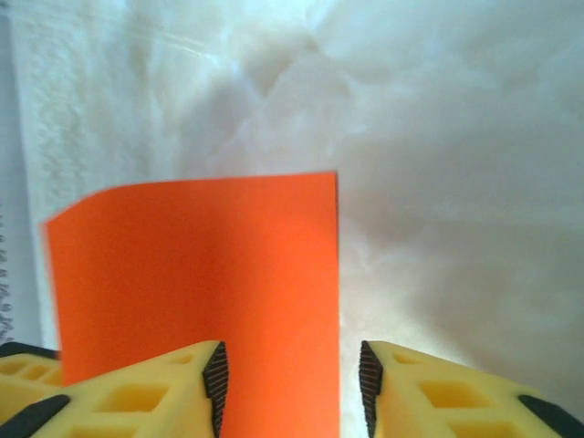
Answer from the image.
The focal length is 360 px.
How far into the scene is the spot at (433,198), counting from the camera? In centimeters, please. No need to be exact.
Around 10 cm
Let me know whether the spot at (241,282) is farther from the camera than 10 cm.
Yes
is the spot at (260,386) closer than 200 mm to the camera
Yes
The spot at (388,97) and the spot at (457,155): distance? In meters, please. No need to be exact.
Around 0.03 m
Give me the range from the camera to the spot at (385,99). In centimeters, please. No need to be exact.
Around 10 cm
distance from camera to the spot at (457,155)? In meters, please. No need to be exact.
Around 0.09 m
